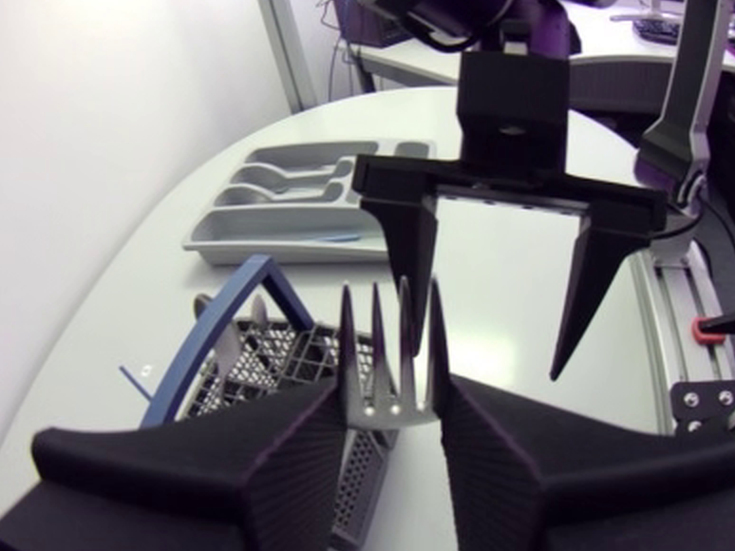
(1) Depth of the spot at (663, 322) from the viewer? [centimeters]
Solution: 36.6 centimeters.
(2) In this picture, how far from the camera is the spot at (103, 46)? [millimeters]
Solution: 667 millimeters.
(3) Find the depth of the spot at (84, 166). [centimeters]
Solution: 68.0 centimeters.
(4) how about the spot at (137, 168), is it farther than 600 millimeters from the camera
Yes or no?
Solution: Yes.
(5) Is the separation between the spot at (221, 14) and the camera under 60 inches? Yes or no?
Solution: Yes.
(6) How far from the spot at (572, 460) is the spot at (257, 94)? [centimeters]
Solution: 136.4 centimeters.
